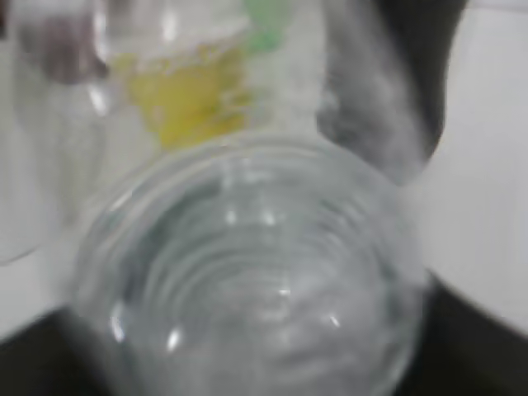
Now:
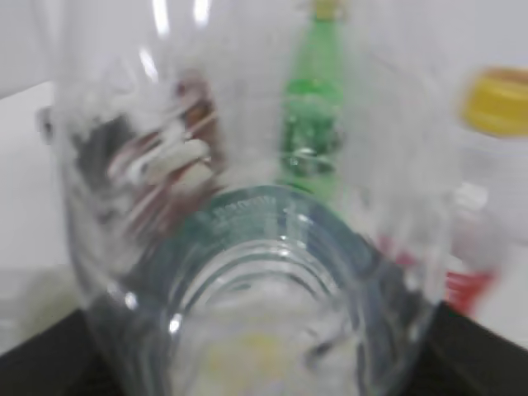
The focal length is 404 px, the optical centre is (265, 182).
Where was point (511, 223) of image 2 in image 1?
out of view
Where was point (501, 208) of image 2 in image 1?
out of view
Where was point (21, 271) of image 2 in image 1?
out of view
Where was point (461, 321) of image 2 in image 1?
on the gripper
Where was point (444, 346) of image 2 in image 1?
on the gripper
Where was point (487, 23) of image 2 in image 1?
out of view
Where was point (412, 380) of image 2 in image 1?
on the gripper
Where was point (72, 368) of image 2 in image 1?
on the gripper
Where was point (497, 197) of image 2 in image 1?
out of view
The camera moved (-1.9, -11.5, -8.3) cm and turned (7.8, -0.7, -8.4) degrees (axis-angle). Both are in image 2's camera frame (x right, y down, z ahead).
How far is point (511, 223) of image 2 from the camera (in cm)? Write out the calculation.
Match in image 1: out of view, so can't triangulate
Estimated depth ≈ 38.9 cm
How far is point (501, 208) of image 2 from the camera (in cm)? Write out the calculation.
Match in image 1: out of view, so can't triangulate
Estimated depth ≈ 38.7 cm
